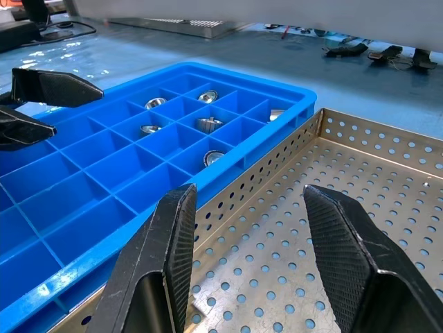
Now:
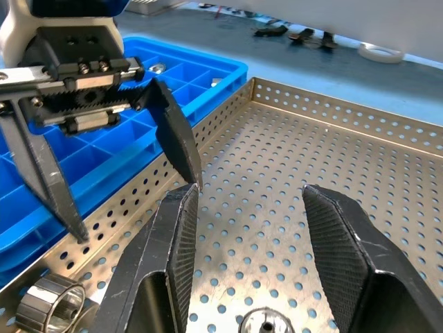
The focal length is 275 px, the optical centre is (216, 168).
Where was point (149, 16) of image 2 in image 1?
[213, 40]
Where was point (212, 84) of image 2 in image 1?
[271, 118]
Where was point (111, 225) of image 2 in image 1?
hidden
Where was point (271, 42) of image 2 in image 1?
[346, 64]
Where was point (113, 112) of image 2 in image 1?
moved
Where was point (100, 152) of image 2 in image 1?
[121, 203]
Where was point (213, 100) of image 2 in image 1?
[268, 140]
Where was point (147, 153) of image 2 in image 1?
hidden
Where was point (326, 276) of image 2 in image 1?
on the gripper
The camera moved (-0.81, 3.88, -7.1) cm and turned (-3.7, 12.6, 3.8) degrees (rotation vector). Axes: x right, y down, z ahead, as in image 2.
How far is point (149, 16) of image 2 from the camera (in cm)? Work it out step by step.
In image 1: (213, 40)
Lens distortion: small
Corrected for the turn = (213, 40) rotated by (3.7, -12.6, -3.8) degrees = (140, 16)
Shift in x = 140 - 149 = -9 px, too small to triangulate
Depth by eye ≈ 81.8 cm
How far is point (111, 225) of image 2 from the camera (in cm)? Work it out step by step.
In image 1: hidden, so can't triangulate
Depth by eye ≈ 24.3 cm
